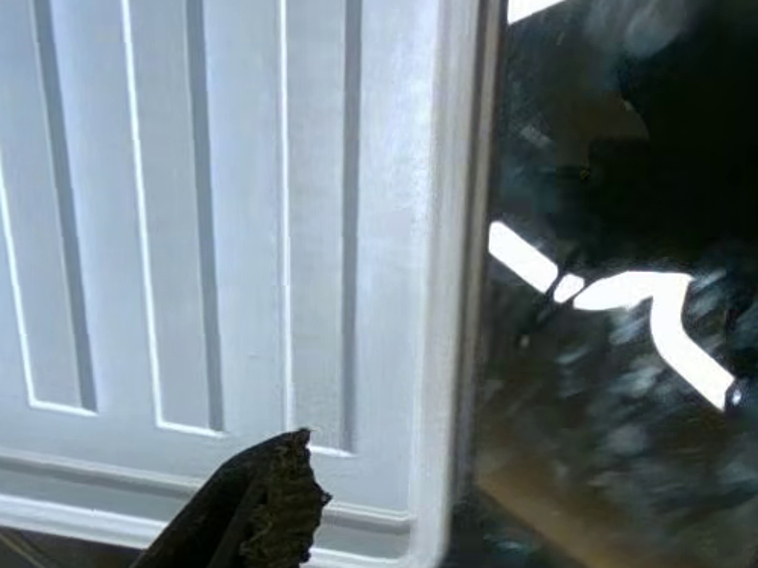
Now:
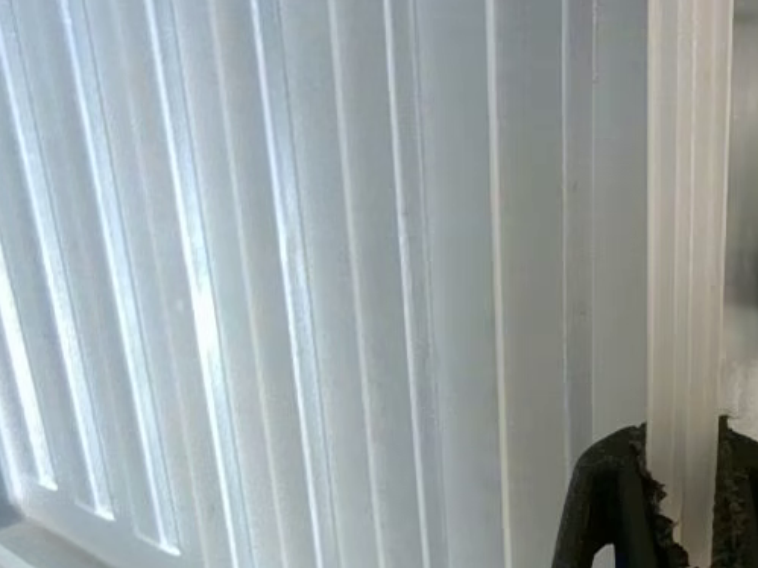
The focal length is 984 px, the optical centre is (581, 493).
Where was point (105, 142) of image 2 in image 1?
out of view
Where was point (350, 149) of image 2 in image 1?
out of view
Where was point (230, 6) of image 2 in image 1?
out of view
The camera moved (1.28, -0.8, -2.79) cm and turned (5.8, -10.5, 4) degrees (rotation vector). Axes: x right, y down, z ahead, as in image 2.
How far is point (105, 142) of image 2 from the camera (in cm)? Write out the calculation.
Same point in image 1: out of view, so can't triangulate
Estimated depth: about 22.0 cm
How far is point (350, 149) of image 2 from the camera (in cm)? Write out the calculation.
Same point in image 1: out of view, so can't triangulate
Estimated depth: about 18.3 cm
